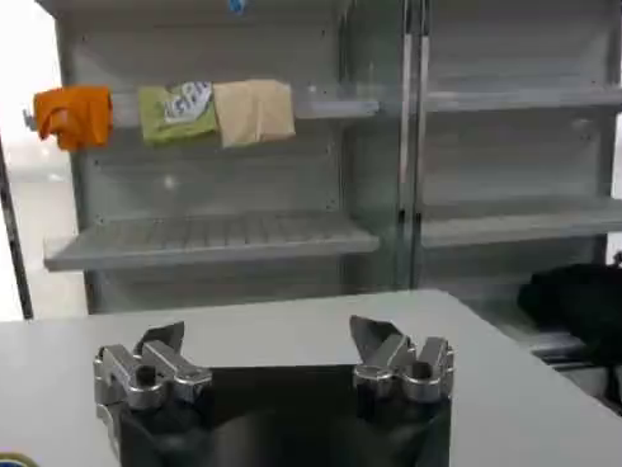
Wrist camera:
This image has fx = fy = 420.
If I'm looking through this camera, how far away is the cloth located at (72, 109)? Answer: Roughly 101.2 cm from the viewpoint.
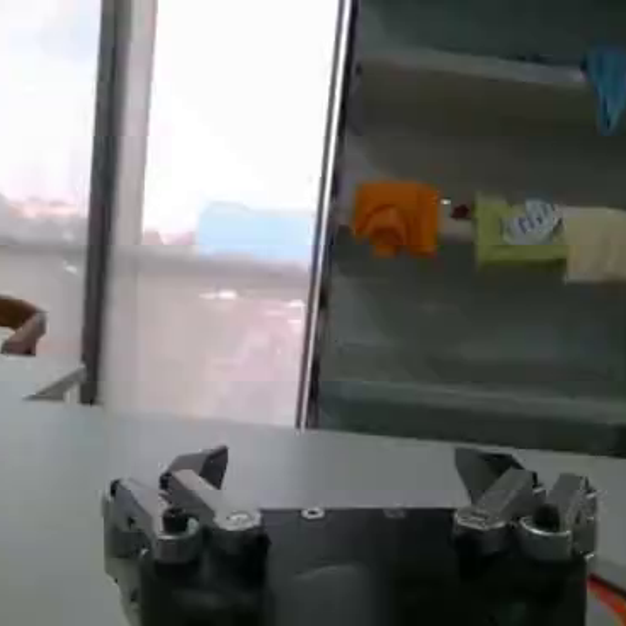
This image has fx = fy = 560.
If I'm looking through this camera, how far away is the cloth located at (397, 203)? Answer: Roughly 115.6 cm from the viewpoint.
